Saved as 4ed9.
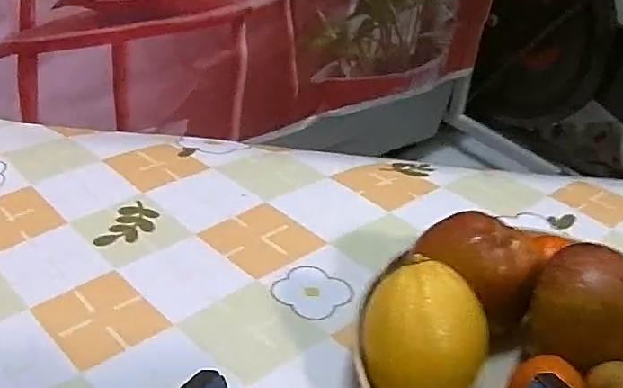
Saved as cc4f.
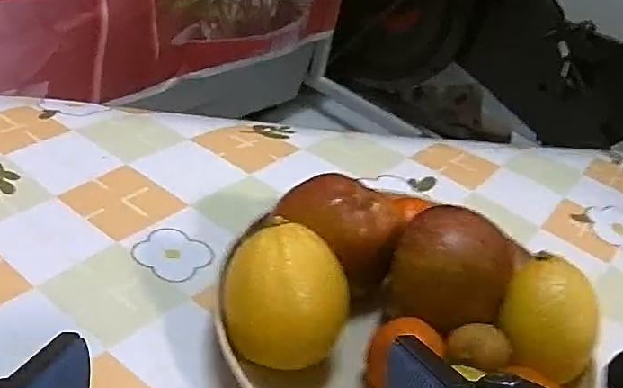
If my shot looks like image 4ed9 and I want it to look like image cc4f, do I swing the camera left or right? right
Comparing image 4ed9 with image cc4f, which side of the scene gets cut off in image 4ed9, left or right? right
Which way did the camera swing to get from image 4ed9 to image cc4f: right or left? right
